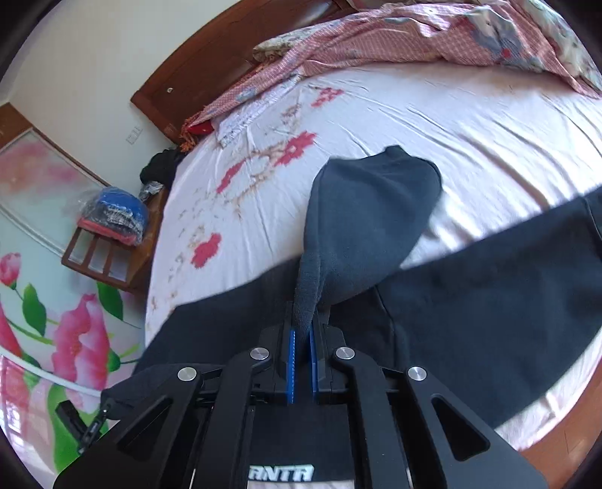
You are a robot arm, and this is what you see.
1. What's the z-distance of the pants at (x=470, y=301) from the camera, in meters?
0.169 meters
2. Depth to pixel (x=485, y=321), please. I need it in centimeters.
15.2 centimeters
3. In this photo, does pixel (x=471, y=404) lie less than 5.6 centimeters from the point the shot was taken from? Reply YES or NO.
NO
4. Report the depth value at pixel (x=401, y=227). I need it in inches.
8.1 inches
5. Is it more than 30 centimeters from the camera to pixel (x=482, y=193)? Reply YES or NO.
NO
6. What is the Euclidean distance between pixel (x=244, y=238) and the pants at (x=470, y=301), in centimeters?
36.3 centimeters
